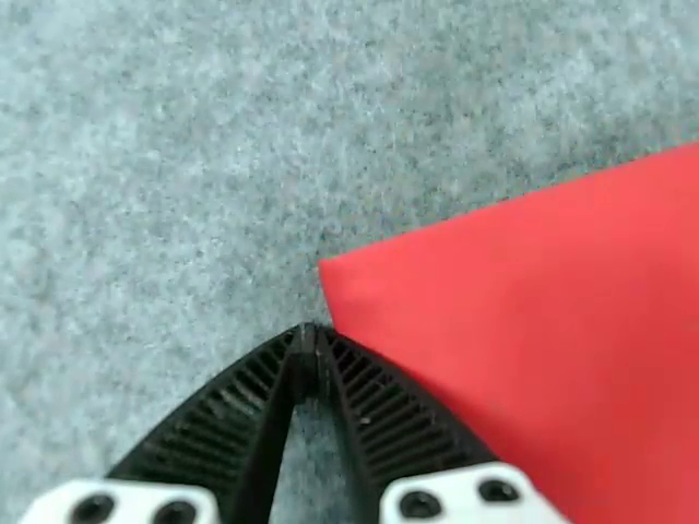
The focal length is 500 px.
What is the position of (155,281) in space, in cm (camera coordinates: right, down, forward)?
(-5.2, 0.7, 14.3)

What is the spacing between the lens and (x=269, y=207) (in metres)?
0.14

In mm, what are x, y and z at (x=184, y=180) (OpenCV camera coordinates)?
(-44, -22, 145)

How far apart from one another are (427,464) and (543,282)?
6.8 centimetres

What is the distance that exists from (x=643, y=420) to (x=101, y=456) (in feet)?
0.47

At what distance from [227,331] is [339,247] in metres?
0.04

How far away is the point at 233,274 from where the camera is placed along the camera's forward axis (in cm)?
14.3

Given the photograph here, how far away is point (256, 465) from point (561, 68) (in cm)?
13.4

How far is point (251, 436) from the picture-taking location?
90 millimetres

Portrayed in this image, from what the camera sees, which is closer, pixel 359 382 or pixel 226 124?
pixel 359 382

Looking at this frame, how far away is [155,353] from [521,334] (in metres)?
0.10

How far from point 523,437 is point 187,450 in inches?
3.35

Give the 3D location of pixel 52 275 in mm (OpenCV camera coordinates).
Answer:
(-81, 6, 143)

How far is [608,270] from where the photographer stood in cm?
12.9

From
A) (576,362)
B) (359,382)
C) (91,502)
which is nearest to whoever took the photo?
(91,502)

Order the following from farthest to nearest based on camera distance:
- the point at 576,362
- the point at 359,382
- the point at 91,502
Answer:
the point at 576,362, the point at 359,382, the point at 91,502

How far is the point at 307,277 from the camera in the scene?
5.64 inches

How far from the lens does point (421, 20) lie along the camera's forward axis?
14.7cm

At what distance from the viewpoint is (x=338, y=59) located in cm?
14.6

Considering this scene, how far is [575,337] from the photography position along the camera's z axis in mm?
129

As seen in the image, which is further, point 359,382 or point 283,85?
point 283,85

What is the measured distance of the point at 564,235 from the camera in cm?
13.1

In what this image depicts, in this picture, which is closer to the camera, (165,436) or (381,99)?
(165,436)
